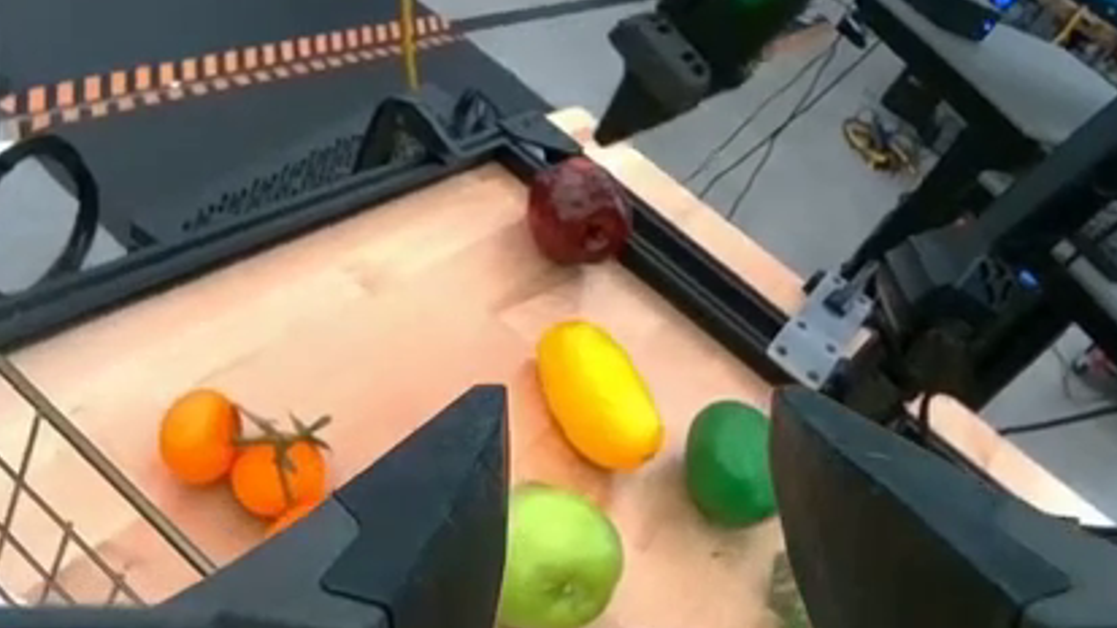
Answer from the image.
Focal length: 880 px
If you pan a magnifier downward starting at the photo's top edge, which of the apple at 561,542 or the dark-red fruit at 580,209 does it pass over first? The dark-red fruit.
For a time-of-flight sensor at the lens, would the dark-red fruit at 580,209 or the apple return its echo later? Answer the dark-red fruit at 580,209 or the apple. The dark-red fruit.
A scanner reads this picture one horizontal line at a time, beginning with the bottom line. Which of the dark-red fruit at 580,209 or the apple does it reach first? The apple.
To bring the camera into contact with one of the apple or the dark-red fruit at 580,209, which needs more travel? The dark-red fruit.
